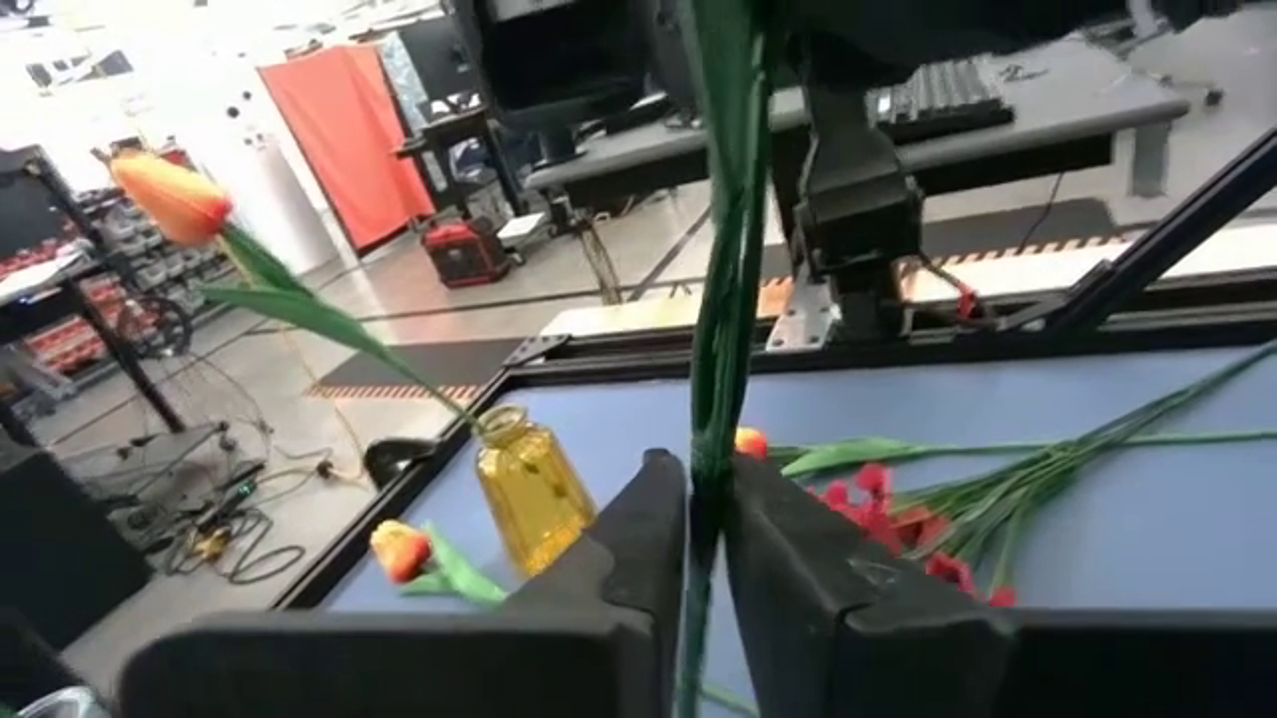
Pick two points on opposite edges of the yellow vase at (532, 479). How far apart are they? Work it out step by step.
Real size ≈ 5.7 cm
Edge pixels: (489, 505), (567, 460)
Size in pixels = √((567 - 489)² + (505 - 460)²) = 90 px
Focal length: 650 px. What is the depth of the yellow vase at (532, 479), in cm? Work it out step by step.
Distance from the camera = focal length × real size / size in pixels = 650 × 5.7 / 90 = 41.2 cm
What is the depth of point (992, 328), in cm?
47.8
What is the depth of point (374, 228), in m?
5.132
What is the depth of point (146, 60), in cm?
447.6
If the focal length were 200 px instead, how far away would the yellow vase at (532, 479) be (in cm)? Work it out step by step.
Distance from the camera = focal length × real size / size in pixels = 200 × 5.7 / 90 = 12.7 cm
